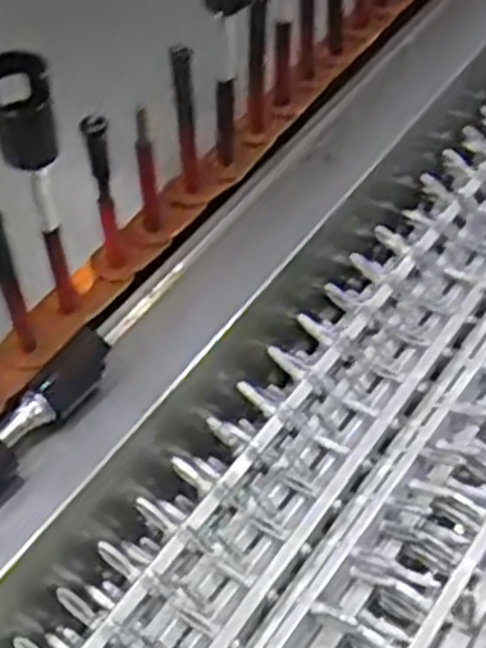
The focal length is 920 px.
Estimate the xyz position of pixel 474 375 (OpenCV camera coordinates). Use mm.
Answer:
(201, 45, 807)

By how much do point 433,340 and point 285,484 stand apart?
197mm

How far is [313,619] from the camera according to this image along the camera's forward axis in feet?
2.220

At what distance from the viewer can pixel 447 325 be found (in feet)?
2.752

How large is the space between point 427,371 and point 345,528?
163mm

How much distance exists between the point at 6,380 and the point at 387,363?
335 mm

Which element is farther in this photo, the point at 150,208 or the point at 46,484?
the point at 150,208

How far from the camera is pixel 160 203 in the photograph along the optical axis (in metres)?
0.799

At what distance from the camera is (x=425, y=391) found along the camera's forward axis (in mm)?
800

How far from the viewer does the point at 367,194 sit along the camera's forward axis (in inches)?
38.49

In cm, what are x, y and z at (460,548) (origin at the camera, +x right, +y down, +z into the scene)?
(17.0, 17.6, 72.3)

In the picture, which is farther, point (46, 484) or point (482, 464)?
point (482, 464)

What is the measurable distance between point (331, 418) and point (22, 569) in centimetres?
28.2

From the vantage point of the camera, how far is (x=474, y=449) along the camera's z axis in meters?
0.774

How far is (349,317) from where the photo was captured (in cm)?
87.3

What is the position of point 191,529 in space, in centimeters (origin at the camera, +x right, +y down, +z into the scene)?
(-4.1, 16.2, 71.5)

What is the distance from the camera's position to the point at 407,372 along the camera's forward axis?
0.805 m

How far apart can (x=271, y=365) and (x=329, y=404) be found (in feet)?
0.232

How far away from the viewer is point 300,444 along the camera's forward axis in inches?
30.22

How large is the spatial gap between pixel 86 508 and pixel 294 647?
196 mm

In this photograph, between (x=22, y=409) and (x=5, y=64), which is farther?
(x=22, y=409)

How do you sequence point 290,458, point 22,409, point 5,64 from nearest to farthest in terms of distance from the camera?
1. point 5,64
2. point 22,409
3. point 290,458

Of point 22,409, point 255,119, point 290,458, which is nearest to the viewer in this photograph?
point 22,409
